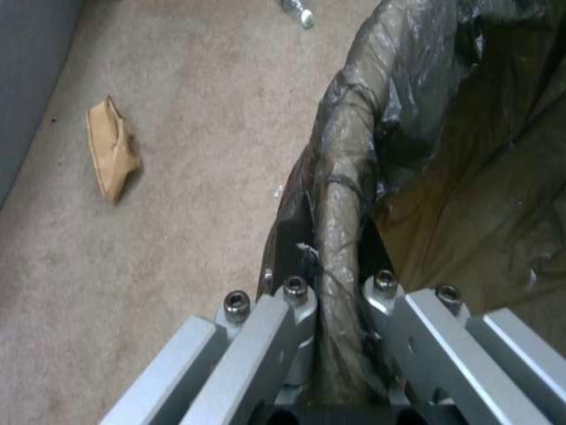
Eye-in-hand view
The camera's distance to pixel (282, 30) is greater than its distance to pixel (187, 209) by twenty-six centimetres.
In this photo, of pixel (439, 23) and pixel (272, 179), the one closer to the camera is pixel (439, 23).
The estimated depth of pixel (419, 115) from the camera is fourteen centimetres.
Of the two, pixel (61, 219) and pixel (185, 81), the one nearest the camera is pixel (61, 219).
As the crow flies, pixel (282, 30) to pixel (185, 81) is thirty centimetres.
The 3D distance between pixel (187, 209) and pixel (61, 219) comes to twenty-four centimetres.
